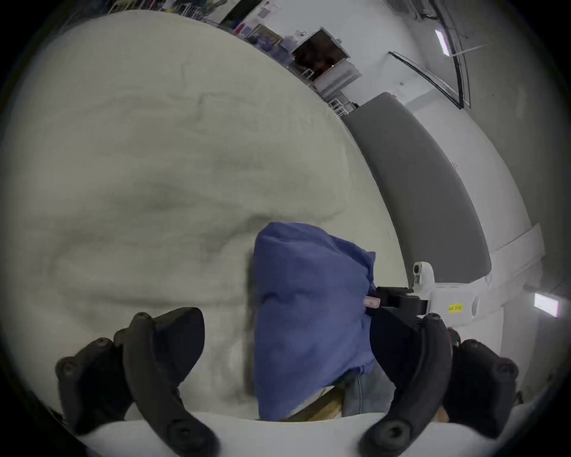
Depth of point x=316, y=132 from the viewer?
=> 0.488 meters
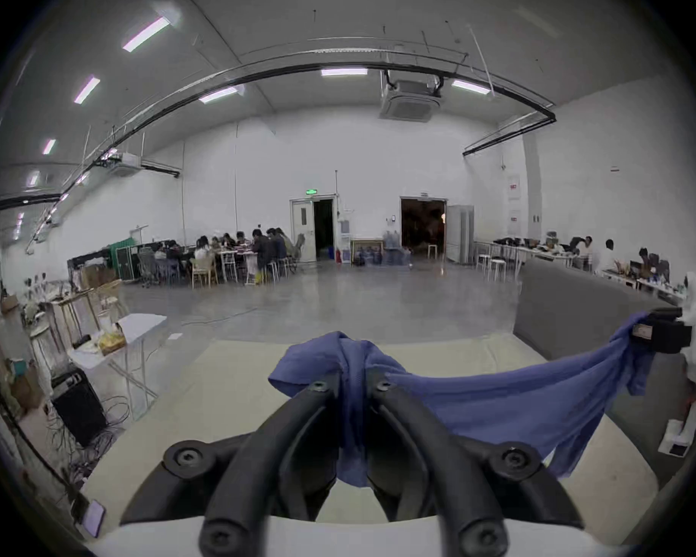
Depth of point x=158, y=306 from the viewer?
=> 3.152 meters
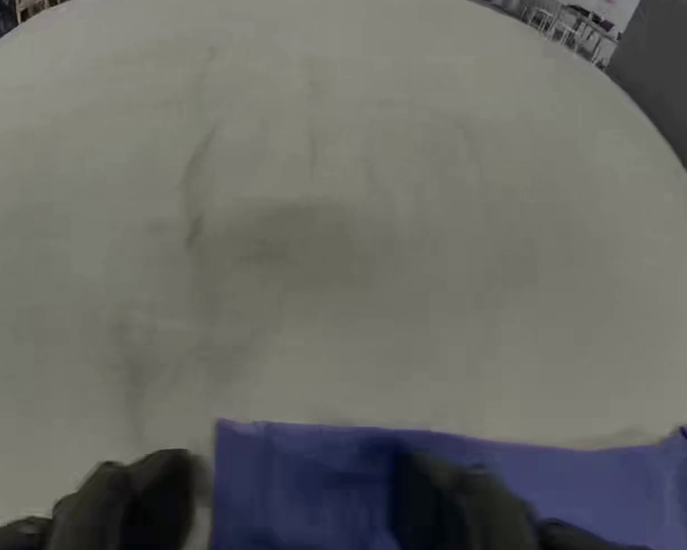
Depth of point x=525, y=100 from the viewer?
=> 0.282 meters
